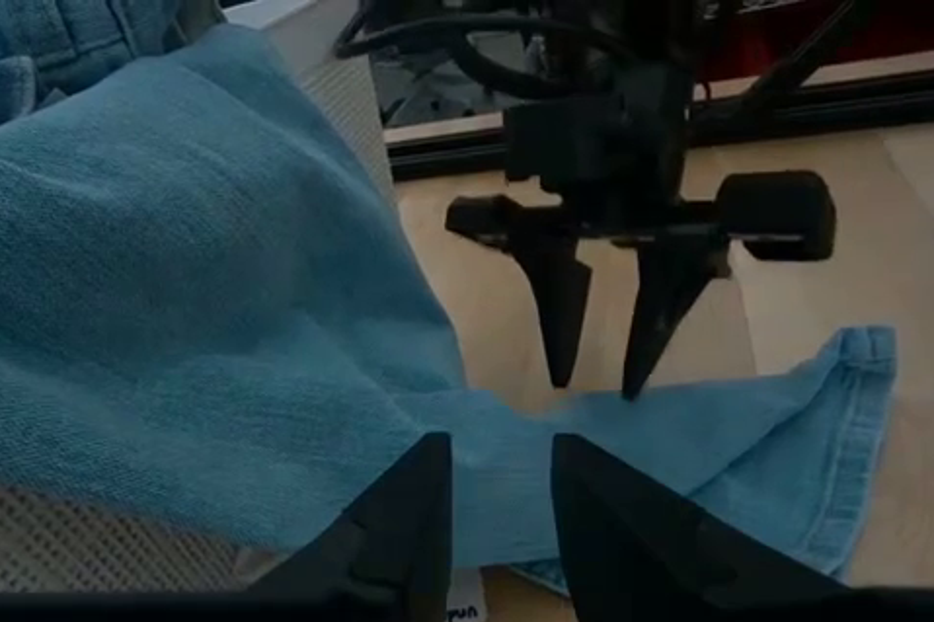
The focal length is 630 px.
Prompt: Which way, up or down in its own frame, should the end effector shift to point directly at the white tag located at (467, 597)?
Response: down

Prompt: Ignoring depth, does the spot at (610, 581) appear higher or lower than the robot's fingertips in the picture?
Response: lower

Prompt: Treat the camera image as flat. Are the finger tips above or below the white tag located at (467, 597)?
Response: above

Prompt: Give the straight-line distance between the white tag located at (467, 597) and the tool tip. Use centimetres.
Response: 19.2 cm

